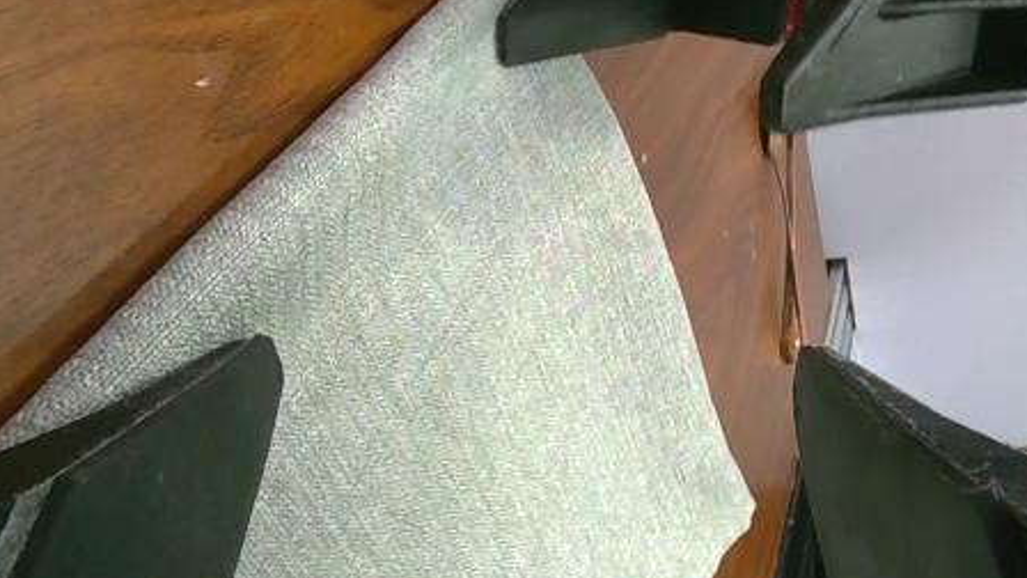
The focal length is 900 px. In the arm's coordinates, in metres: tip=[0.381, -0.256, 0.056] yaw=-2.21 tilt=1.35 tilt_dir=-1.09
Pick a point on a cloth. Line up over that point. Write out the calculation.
Cloth: pixel (503, 505)
Where the gripper would land: (306, 369)
Error right in the image: about 0.078 m
Error up in the image: about -0.031 m
Image right, in the arm's axes = (cos(yaw), sin(yaw)) = (cos(-2.21), sin(-2.21)) = (-0.597, -0.803)
Image up, in the arm's axes = (-sin(yaw), cos(yaw)) = (0.803, -0.597)
Move = error right * image right + error up * image up = 0.078 * (-0.597, -0.803) + (-0.031) * (0.803, -0.597) = (-0.071, -0.044) m
New position = tip + move = (0.381, -0.256) + (-0.071, -0.044) = (0.310, -0.300) m
Length of the move = sqrt((-0.071)^2 + (-0.044)^2) = 0.084 m
Lined up before the move (within 0.02 m)? 0.084 >= 0.02, so no
